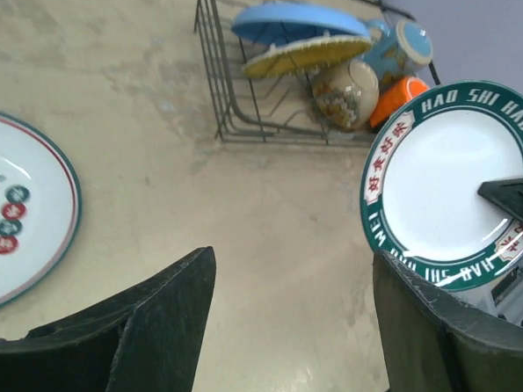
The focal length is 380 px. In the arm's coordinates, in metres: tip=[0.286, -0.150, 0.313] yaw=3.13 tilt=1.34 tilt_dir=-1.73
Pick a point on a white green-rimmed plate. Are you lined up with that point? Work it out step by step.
White green-rimmed plate: at (7, 195)
Where the gripper would land if lowered straight down: (145, 330)
Error right in the picture ≈ -0.147 m
Error up in the picture ≈ 0.110 m
Picture right, in the arm's axes = (cos(yaw), sin(yaw)) = (cos(3.13), sin(3.13)) = (-1.000, 0.012)
Picture up, in the arm's axes = (-sin(yaw), cos(yaw)) = (-0.012, -1.000)
Move = error right × picture right + error up × picture up = -0.147 × (-1.000, 0.012) + 0.110 × (-0.012, -1.000) = (0.146, -0.112) m
New position = tip + move = (0.286, -0.150) + (0.146, -0.112) = (0.432, -0.262) m
Distance to move = √(0.146² + (-0.112)²) = 0.184 m
Lined up (within 0.02 m)? 0.184 ≥ 0.02, so no
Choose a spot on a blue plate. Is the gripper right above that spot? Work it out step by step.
Blue plate: at (274, 23)
Where the gripper would land if lowered straight down: (145, 330)
Error right in the picture ≈ 0.062 m
Error up in the picture ≈ 0.352 m
Picture right, in the arm's axes = (cos(yaw), sin(yaw)) = (cos(3.13), sin(3.13)) = (-1.000, 0.012)
Picture up, in the arm's axes = (-sin(yaw), cos(yaw)) = (-0.012, -1.000)
Move = error right × picture right + error up × picture up = 0.062 × (-1.000, 0.012) + 0.352 × (-0.012, -1.000) = (-0.066, -0.351) m
New position = tip + move = (0.286, -0.150) + (-0.066, -0.351) = (0.220, -0.501) m
Distance to move = √((-0.066)² + (-0.351)²) = 0.357 m
Lined up (within 0.02 m)? 0.357 ≥ 0.02, so no
